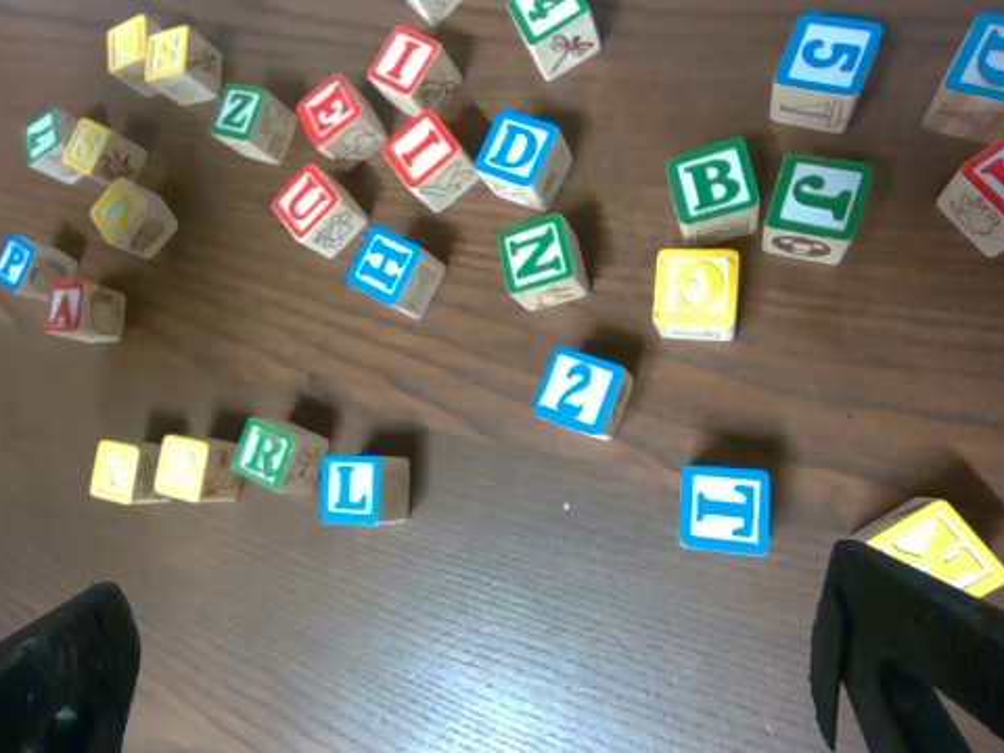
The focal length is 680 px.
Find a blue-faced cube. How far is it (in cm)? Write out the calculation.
Position in the image: (724, 492)
Edge pixels: (724, 552), (728, 468)
Span in pixels = √((728 - 724)² + (552 - 468)²) = 84 px
True span ≈ 3.0 cm
Depth = focal length × true span / span in pixels = 680 × 3.0 / 84 = 24.3 cm
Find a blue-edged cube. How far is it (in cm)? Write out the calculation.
Position in the image: (584, 385)
Edge pixels: (545, 379), (622, 408)
Span in pixels = √((622 - 545)² + (408 - 379)²) = 82 px
True span ≈ 3.2 cm
Depth = focal length × true span / span in pixels = 680 × 3.2 / 82 = 26.5 cm
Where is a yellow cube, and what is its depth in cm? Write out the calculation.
Position in the image: (697, 283)
Edge pixels: (695, 249), (695, 339)
Span in pixels = 339 - 249 = 90 px
True span ≈ 3.5 cm
Depth = focal length × true span / span in pixels = 680 × 3.5 / 90 = 26.4 cm
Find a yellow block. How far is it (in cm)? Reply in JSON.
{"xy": [933, 542], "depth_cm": 22.0}
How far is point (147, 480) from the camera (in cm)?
35.8
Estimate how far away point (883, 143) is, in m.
0.27
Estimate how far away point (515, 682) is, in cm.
29.3
